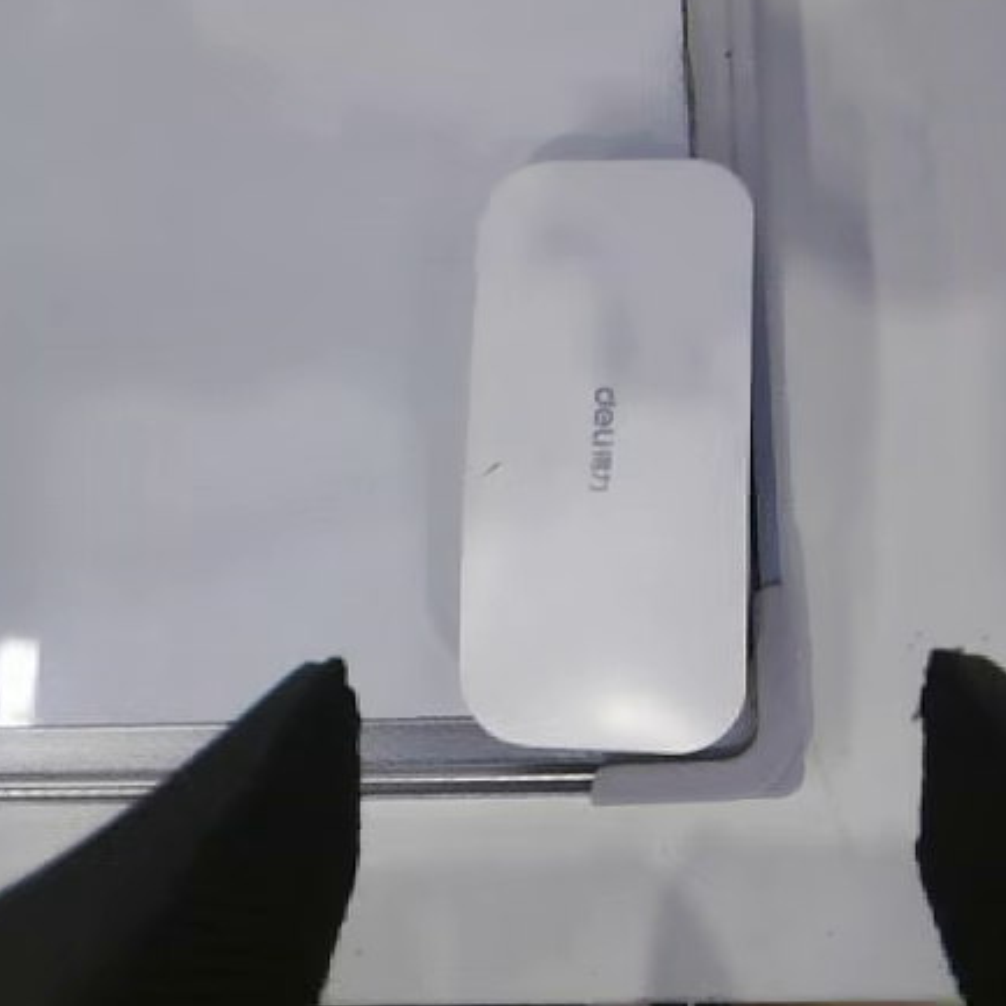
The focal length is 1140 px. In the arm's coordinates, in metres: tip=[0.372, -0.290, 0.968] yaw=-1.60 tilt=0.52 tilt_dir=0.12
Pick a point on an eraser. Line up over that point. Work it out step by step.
Eraser: pixel (605, 451)
Going straight down, the gripper lands at: (671, 660)
Offset right in the image: about -0.013 m
Offset up in the image: about 0.043 m
Image right, in the arm's axes = (cos(yaw), sin(yaw)) = (cos(-1.60), sin(-1.60)) = (-0.029, -1.000)
Image up, in the arm's axes = (-sin(yaw), cos(yaw)) = (1.000, -0.029)
Move = offset right * image right + offset up * image up = -0.013 * (-0.029, -1.000) + 0.043 * (1.000, -0.029) = (0.043, 0.012) m
New position = tip + move = (0.372, -0.290) + (0.043, 0.012) = (0.415, -0.278) m
Distance to move = sqrt(0.043^2 + 0.012^2) = 0.045 m
Lined up already (within 0.02 m)? 0.045 >= 0.02, so no
